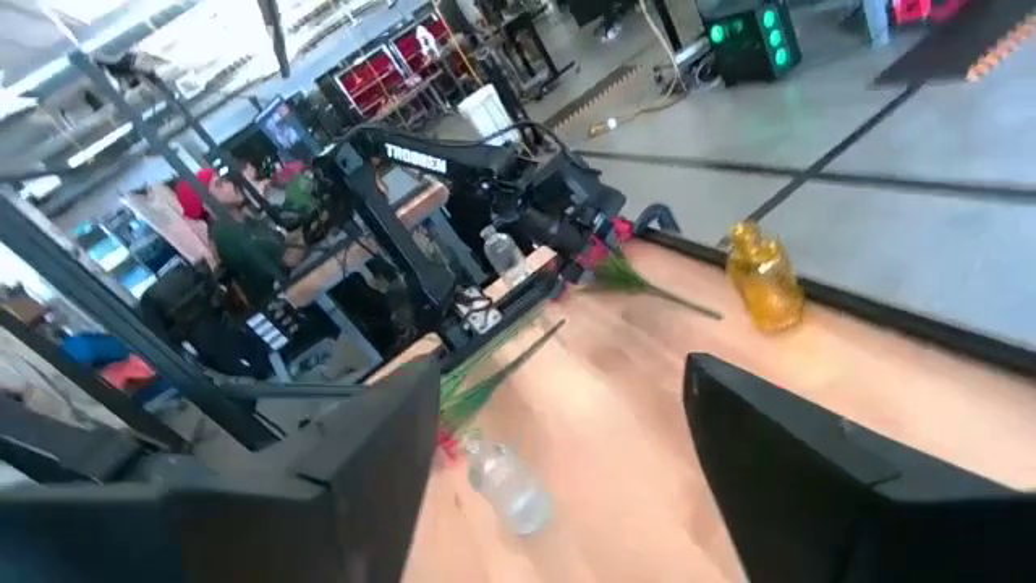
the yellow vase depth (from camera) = 57 cm
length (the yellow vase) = 13 cm
